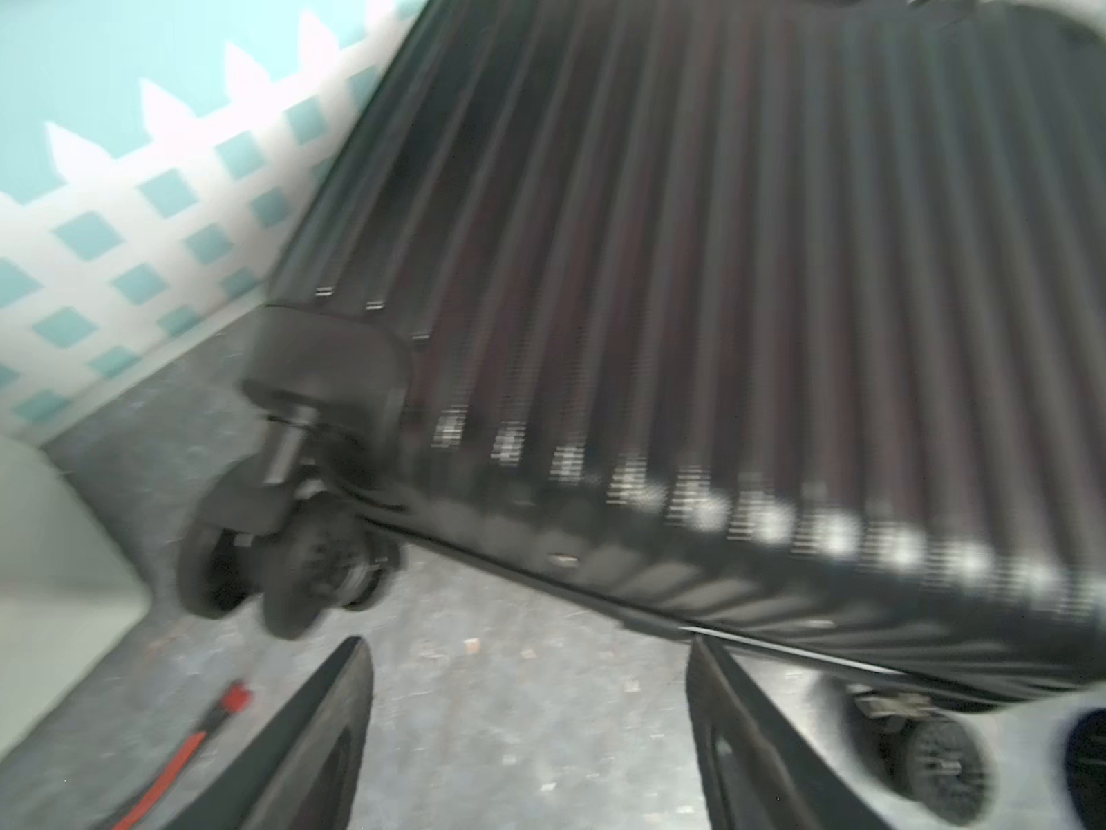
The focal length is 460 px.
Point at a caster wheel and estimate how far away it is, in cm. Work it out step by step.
Location: (941, 773)
Endpoints: (905, 791), (981, 755)
Span in the image = sqrt((981 - 905)^2 + (791 - 755)^2) = 84 px
True span: about 4.8 cm
Distance = focal length * true span / span in the image = 460 * 4.8 / 84 = 26.3 cm
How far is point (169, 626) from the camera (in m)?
0.315
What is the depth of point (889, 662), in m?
0.200
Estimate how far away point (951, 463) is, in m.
0.154
